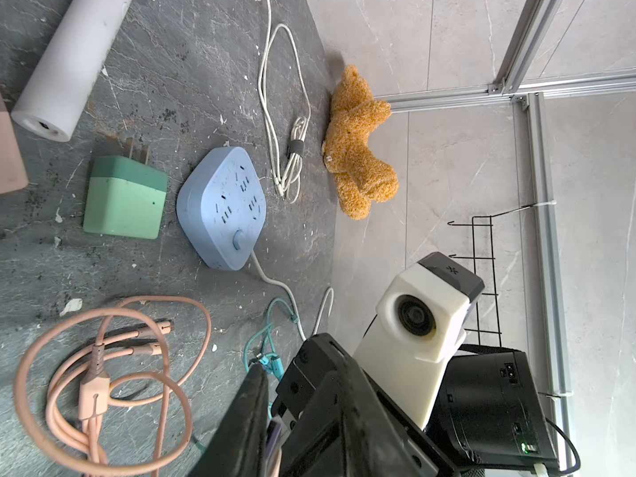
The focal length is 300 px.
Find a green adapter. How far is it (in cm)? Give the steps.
Location: (126, 195)
Opposite edges: (119, 235), (132, 160)
Size in pixels = sqrt((132 - 119)**2 + (235 - 160)**2) = 76 px
Actual size ~ 4.5 cm
Depth = focal length * actual size / size in pixels = 300 * 4.5 / 76 = 17.8 cm
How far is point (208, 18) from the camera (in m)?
0.293
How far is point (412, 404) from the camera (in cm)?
15.0
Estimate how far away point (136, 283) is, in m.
0.222
